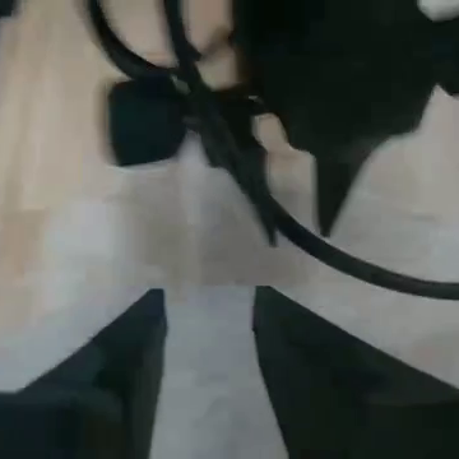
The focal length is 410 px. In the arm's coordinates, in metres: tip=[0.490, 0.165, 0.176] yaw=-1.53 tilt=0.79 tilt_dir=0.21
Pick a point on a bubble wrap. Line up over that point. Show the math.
Bubble wrap: at (208, 370)
Going straight down, the gripper lands at: (229, 369)
Gap right in the image: about -0.014 m
Gap up in the image: about -0.001 m
Image right, in the arm's axes = (cos(yaw), sin(yaw)) = (cos(-1.53), sin(-1.53)) = (0.041, -0.999)
Image up, in the arm's axes = (-sin(yaw), cos(yaw)) = (0.999, 0.041)
Move = gap right * image right + gap up * image up = -0.014 * (0.041, -0.999) + (-0.001) * (0.999, 0.041) = (-0.002, 0.014) m
Goal = tip + move = (0.490, 0.165) + (-0.002, 0.014) = (0.488, 0.179) m
Distance to move = sqrt((-0.002)^2 + 0.014^2) = 0.014 m
Lined up to begin with (within 0.02 m)? 0.014 < 0.02, so yes
